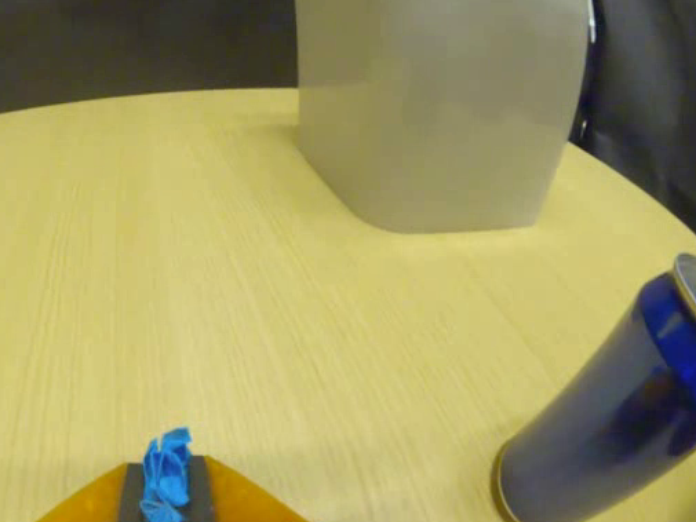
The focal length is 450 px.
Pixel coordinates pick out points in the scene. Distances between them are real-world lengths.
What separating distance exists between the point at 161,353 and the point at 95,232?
0.433 feet

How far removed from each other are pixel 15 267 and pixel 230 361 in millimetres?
157

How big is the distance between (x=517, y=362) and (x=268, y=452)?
15.6cm

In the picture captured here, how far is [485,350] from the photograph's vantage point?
244 millimetres

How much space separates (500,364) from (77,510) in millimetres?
220

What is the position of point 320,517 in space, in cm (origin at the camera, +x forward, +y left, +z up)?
(14.3, 0.0, -10.8)

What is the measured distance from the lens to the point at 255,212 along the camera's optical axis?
32.0cm

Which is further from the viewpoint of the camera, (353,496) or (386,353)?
(386,353)

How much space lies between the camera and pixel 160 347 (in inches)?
7.61

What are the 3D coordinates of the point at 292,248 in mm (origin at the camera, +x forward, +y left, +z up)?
(289, 36, 9)

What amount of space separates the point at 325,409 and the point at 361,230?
16.9cm

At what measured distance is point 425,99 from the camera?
268 mm

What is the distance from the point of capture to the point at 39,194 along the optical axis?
0.293m

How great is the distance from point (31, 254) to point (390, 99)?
0.262m

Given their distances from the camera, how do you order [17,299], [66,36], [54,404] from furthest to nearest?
1. [66,36]
2. [17,299]
3. [54,404]

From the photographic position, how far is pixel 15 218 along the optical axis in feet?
0.850

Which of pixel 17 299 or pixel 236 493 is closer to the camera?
pixel 236 493

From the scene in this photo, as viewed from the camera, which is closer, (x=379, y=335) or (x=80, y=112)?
(x=379, y=335)

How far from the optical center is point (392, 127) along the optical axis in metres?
0.284

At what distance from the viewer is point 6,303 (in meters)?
0.189

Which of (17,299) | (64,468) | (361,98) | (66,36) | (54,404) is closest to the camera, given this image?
(64,468)

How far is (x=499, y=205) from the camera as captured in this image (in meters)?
0.352

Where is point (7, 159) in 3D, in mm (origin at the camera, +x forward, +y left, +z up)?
(346, 339, 132)
